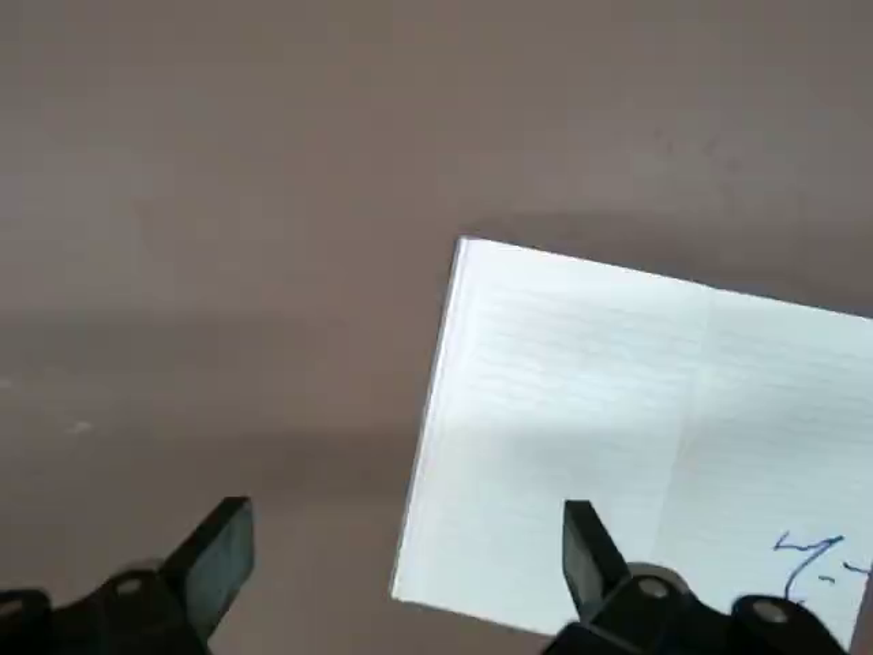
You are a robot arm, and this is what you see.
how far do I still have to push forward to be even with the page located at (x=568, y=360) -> roughly 0.138 m
